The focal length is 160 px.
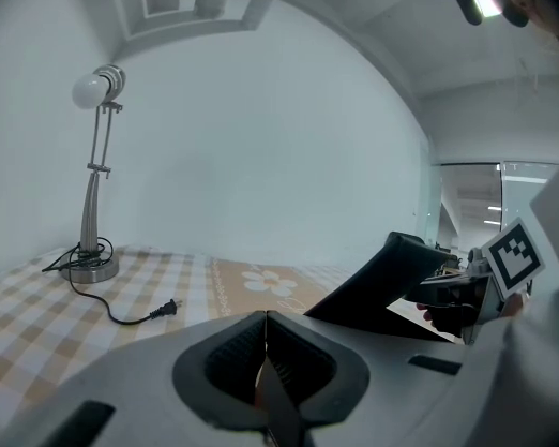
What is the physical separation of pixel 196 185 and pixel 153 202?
15.6cm

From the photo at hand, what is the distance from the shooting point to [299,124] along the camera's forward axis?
0.670 meters

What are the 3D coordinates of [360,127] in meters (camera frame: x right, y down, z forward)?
(0.505, -0.594, 0.877)

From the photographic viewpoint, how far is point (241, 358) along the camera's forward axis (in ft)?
0.235

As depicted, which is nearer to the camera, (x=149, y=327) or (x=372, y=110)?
(x=149, y=327)

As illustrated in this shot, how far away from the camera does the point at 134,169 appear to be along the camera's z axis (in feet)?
1.301

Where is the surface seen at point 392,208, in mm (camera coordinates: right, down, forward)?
(872, -122, 1128)

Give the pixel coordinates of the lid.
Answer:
(382, 281)

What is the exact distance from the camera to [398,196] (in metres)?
1.173

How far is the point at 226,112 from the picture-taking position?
519 mm

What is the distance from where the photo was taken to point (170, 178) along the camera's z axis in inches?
18.08

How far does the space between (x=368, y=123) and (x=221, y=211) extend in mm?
1078

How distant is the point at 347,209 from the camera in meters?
0.861

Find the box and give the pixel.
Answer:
(285, 431)

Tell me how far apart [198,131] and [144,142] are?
0.192 meters

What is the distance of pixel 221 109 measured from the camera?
509 millimetres

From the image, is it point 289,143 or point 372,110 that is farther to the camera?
point 372,110

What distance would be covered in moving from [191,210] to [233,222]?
0.159 meters

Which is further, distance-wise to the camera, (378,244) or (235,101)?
(378,244)
